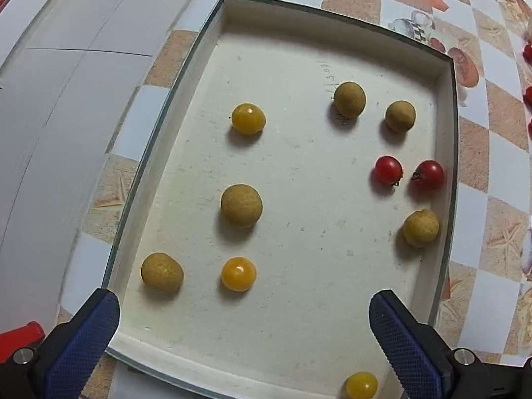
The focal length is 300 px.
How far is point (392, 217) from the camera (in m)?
0.201
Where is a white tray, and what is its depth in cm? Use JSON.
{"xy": [280, 349], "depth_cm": 18.9}
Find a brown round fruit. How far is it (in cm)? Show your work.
Pixel: (241, 204)
Endpoints: (241, 184), (241, 228)
Size in pixels = 228 - 184 = 44 px
True size ≈ 2.7 cm
Distance = focal length · true size / size in pixels = 300 · 2.7 / 44 = 18.4 cm
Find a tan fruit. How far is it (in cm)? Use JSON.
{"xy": [162, 273], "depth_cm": 18.1}
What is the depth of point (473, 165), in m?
0.208
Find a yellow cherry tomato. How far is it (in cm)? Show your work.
Pixel: (239, 273)
Endpoints: (230, 290), (246, 258)
Size in pixels = √((246 - 230)² + (290 - 258)²) = 36 px
True size ≈ 2.2 cm
Distance = focal length · true size / size in pixels = 300 · 2.2 / 36 = 18.3 cm
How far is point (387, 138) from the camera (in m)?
0.213
